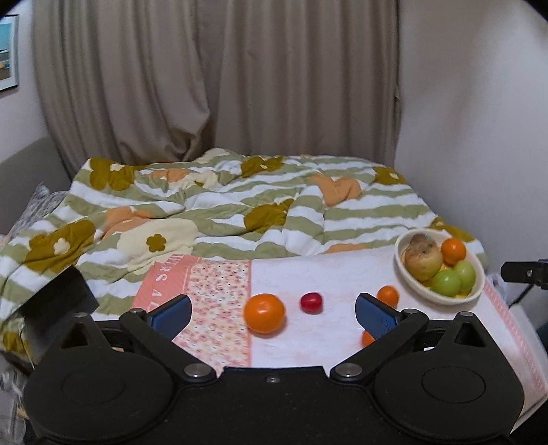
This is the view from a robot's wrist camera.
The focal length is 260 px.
If I put my fingers on the right side of the apple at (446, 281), from the camera's view, are they between the apple and the larger orange at (265, 309)?
no
Should a rope on the apple be pulled rightwards to centre it in the frame?
no
